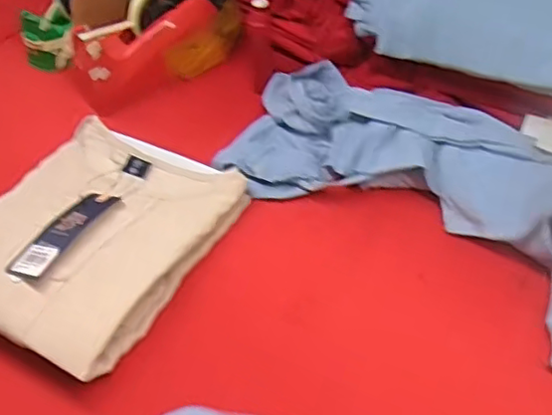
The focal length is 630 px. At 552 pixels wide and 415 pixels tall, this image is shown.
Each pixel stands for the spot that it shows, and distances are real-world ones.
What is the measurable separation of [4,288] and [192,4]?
41.4 cm

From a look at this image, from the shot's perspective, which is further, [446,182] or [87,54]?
[87,54]

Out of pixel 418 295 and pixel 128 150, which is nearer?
pixel 418 295

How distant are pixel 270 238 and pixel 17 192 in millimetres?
262

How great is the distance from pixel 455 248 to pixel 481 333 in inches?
3.41

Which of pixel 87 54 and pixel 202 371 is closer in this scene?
pixel 202 371

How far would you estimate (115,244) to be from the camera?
56.5cm

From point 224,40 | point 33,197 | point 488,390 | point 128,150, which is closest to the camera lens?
point 488,390

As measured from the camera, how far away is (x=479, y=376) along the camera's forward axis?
53.2 centimetres

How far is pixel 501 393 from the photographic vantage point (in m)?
0.521

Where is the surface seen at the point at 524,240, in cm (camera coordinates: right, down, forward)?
(21.5, 2.8, 56.6)

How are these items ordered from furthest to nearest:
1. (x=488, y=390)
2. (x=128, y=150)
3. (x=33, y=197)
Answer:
(x=128, y=150) → (x=33, y=197) → (x=488, y=390)

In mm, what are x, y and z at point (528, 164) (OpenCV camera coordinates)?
(232, -40, 598)

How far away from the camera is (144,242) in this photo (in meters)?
0.570

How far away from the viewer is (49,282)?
531mm

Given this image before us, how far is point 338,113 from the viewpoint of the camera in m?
0.657

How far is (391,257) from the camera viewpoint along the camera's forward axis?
0.600 m

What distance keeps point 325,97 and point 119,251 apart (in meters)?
0.272

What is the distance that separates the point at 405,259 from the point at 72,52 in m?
0.455

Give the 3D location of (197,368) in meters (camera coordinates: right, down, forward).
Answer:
(-0.068, 0.138, 0.540)

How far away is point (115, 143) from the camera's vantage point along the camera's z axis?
681 mm

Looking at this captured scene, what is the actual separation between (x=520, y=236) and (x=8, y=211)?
47.3 cm

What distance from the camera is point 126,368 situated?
0.534 metres
